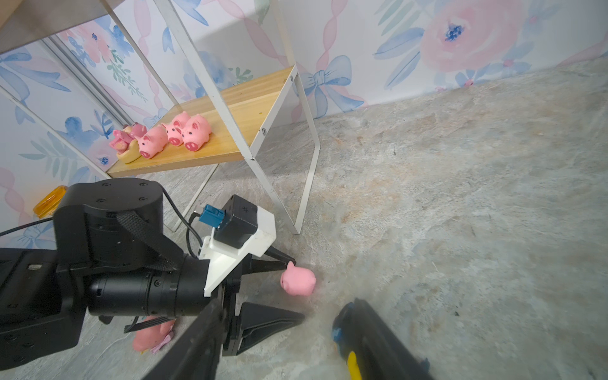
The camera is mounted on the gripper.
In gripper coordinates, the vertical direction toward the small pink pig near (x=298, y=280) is down.
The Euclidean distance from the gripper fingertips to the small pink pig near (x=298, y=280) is 16.7 cm.
